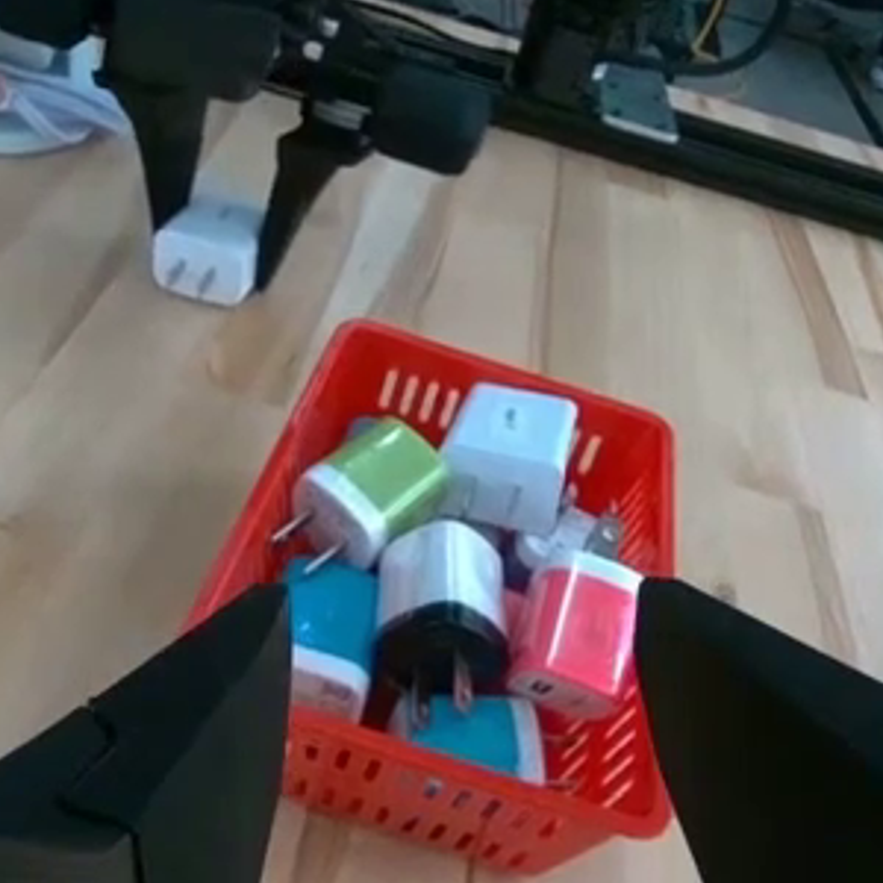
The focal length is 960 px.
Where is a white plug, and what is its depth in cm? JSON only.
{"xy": [201, 245], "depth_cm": 38.7}
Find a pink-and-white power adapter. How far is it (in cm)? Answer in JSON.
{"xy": [572, 640], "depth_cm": 23.8}
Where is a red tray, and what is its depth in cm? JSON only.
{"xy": [363, 775], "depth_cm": 22.4}
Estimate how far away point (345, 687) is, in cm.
22.7
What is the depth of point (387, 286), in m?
0.44
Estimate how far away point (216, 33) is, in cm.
29.3
